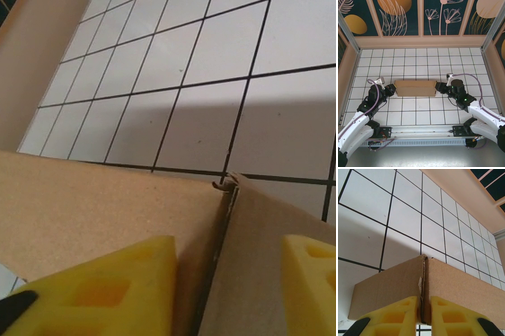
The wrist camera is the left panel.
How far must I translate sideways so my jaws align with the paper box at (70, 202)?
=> 7 cm left.
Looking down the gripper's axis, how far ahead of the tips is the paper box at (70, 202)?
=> 5 cm.
